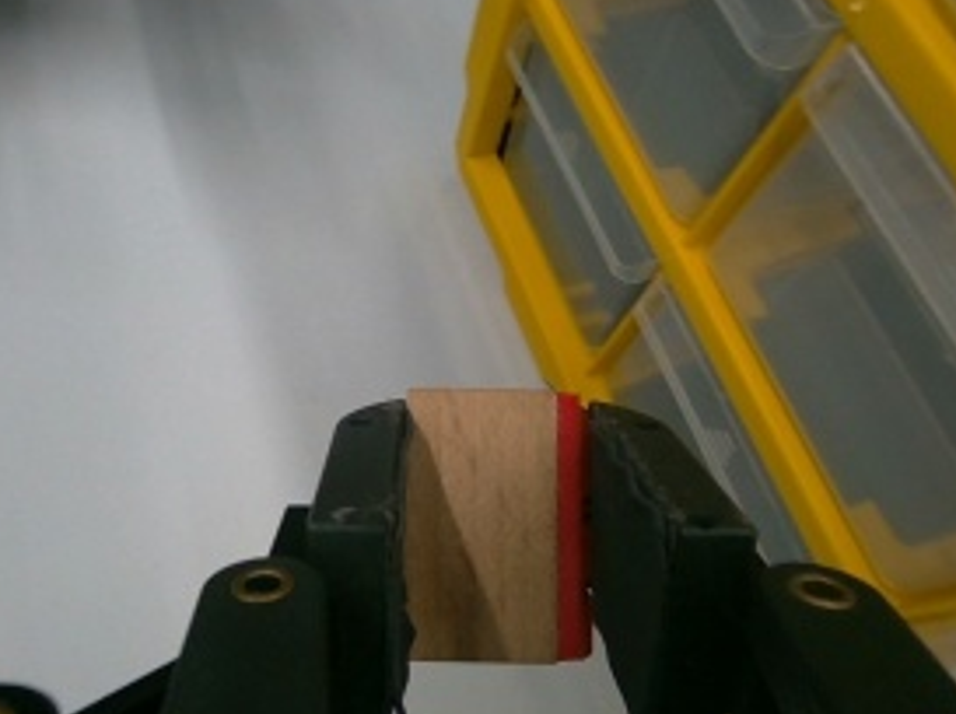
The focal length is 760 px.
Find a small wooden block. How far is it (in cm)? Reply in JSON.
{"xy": [485, 442], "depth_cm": 8.9}
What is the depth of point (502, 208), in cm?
35.7
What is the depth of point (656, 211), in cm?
24.7
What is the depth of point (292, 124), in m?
0.39
